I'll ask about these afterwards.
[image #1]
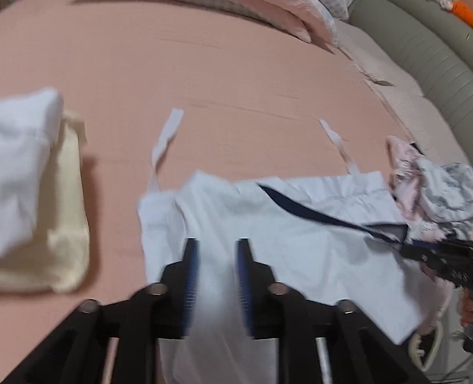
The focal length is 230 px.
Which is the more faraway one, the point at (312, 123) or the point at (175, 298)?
The farther one is the point at (312, 123).

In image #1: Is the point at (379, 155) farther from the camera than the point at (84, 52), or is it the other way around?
The point at (379, 155) lies farther out.

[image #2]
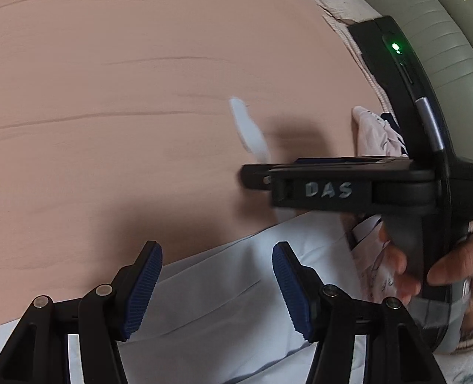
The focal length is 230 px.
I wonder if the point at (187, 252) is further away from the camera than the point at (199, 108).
No.

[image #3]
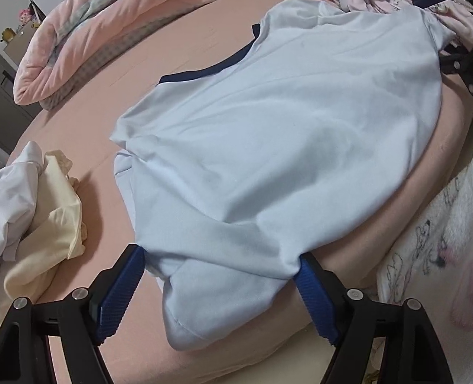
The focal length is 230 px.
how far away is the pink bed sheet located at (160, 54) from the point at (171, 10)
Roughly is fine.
Roughly 354mm.

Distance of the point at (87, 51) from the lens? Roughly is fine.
Close to 532mm.

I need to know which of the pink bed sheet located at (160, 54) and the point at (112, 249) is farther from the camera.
The farther one is the pink bed sheet located at (160, 54).

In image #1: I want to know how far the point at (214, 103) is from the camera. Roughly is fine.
About 279mm.

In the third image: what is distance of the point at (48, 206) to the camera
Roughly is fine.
I'd say 167mm.

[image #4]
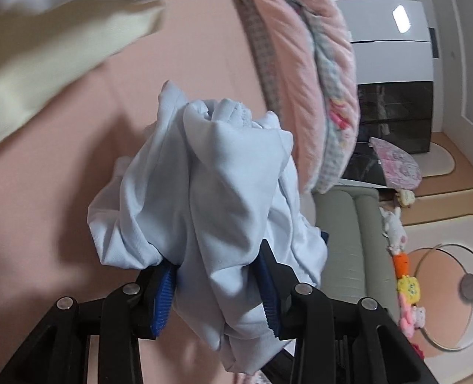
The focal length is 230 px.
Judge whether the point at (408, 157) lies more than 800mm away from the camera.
Yes.

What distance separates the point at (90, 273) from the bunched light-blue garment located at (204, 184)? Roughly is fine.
Just about 96mm.

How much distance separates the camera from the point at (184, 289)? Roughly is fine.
Around 103mm.

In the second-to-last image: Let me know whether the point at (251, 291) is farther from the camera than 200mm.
No.

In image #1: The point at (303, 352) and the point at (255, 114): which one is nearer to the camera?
The point at (303, 352), by the look of it.

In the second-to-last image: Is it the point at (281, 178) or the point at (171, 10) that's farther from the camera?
The point at (171, 10) is further.

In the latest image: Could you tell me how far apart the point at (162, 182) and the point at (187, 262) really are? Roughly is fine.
It's about 38mm.

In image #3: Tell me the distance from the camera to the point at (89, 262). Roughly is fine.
Somewhere near 178mm.

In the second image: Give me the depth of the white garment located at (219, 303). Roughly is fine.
That's 134mm.

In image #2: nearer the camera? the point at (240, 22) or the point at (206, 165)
The point at (206, 165) is closest.

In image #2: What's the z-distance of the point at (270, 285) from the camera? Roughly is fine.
Roughly 154mm.

